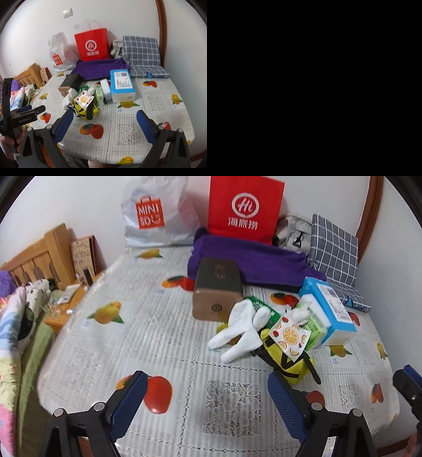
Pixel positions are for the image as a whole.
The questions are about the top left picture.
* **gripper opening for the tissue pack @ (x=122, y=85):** 87mm
